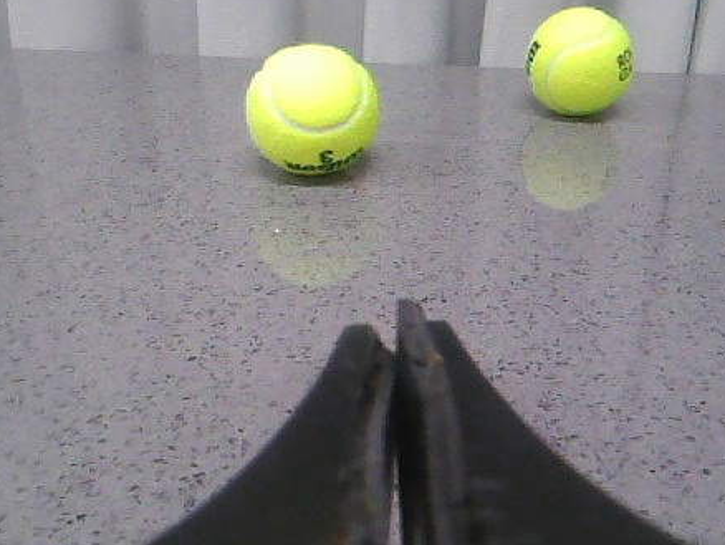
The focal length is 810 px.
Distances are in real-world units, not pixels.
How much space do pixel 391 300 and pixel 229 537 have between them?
0.801ft

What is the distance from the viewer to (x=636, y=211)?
0.383 metres

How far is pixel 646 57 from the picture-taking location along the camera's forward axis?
620 mm

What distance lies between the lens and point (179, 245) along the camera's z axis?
35.3 centimetres

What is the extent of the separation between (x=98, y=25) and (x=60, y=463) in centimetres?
51.0

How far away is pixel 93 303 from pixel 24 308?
0.95 inches

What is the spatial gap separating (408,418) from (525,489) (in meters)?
0.033

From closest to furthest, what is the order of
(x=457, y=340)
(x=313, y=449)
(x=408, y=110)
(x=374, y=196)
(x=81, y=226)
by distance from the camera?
(x=313, y=449), (x=457, y=340), (x=81, y=226), (x=374, y=196), (x=408, y=110)

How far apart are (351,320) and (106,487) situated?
0.343ft

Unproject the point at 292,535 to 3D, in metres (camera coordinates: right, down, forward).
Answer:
(-0.006, 0.021, 0.069)

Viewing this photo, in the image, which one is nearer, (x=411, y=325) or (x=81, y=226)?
(x=411, y=325)

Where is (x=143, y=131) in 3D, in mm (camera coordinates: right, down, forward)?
(-130, -84, 481)

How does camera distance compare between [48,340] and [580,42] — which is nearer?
[48,340]

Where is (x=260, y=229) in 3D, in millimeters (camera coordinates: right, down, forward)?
(-46, -19, 366)

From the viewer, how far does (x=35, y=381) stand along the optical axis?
26.9 centimetres

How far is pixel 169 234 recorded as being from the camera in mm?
362

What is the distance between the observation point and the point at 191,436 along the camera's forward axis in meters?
0.245

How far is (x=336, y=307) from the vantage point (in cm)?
30.8

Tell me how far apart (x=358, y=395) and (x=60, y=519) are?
15.0 centimetres

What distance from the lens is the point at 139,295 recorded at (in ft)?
1.035

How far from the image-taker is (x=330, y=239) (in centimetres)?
35.7

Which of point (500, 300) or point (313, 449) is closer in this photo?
point (313, 449)

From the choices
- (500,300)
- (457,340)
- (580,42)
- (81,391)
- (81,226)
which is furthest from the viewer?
(580,42)
